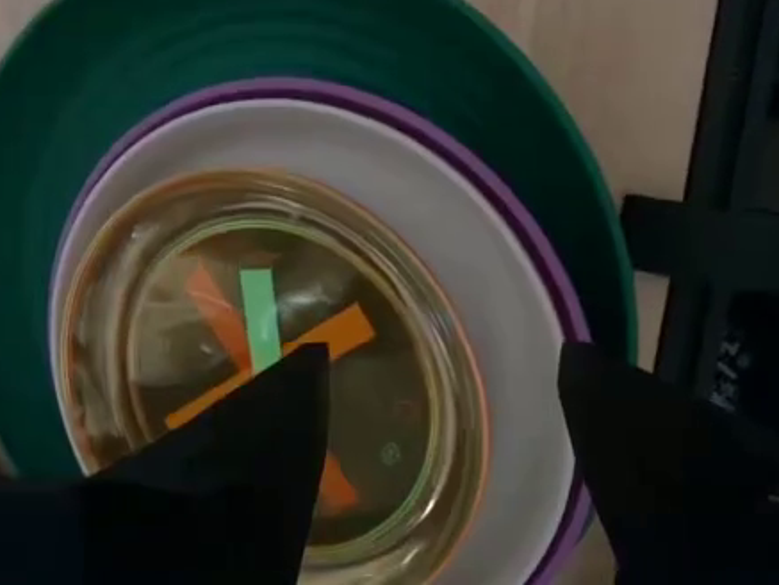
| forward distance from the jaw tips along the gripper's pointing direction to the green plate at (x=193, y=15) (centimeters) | 11.7 |
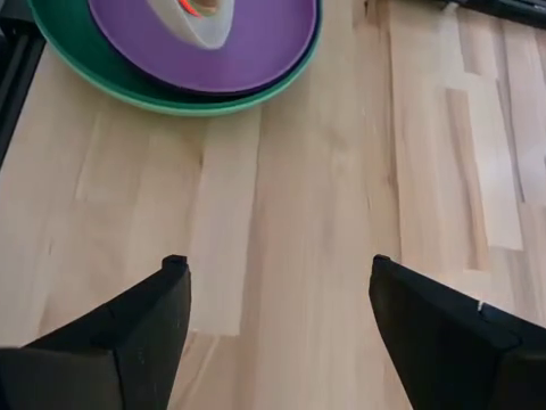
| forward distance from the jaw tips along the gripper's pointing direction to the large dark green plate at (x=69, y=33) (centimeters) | 23.2 |
